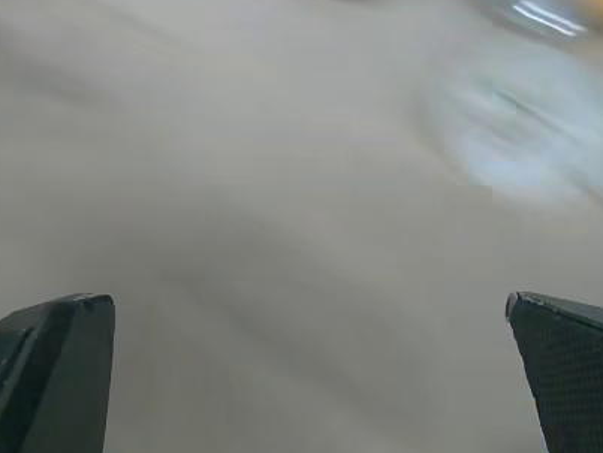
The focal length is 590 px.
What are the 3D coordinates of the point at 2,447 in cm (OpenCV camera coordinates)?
(-3.0, 2.2, 5.5)

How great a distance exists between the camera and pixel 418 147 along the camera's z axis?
283 millimetres

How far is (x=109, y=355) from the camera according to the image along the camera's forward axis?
93 mm

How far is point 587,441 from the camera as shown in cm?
8.0

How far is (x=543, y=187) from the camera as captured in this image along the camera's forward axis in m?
0.276

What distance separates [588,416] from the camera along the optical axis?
8.0 cm

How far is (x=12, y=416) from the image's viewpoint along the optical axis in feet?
0.189

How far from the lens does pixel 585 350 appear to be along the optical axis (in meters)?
0.081

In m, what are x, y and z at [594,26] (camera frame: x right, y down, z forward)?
(0.209, -0.143, 0.441)

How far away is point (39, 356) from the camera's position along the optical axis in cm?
6.6

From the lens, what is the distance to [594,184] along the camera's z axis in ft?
0.928
